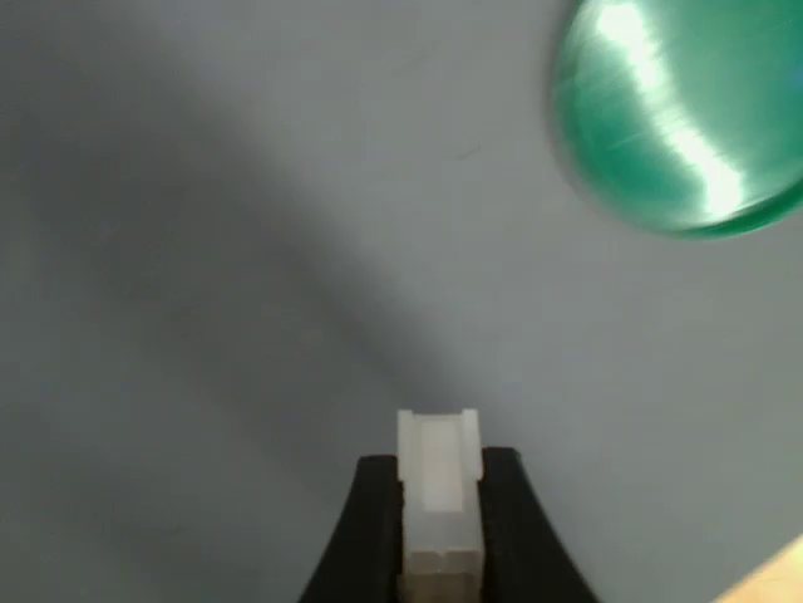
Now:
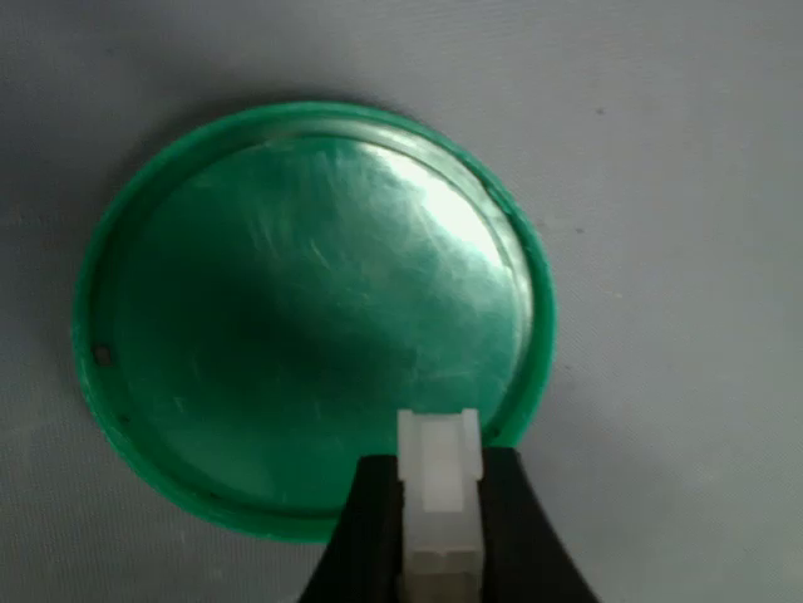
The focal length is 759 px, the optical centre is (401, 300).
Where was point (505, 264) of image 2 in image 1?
out of view
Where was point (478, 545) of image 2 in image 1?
on the gripper
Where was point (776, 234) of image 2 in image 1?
out of view
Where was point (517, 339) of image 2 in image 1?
out of view
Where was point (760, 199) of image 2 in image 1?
out of view
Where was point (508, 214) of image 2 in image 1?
out of view
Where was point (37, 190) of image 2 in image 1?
out of view
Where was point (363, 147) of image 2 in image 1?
out of view
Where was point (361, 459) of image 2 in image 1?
on the gripper
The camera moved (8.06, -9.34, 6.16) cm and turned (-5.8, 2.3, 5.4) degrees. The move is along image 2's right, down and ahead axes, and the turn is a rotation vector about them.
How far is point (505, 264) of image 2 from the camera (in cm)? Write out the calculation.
Same point in image 1: out of view, so can't triangulate
Depth by eye ≈ 14.5 cm
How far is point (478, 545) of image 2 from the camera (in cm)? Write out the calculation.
Same point in image 1: it moves with the camera, so can't triangulate
Depth by eye ≈ 10.0 cm
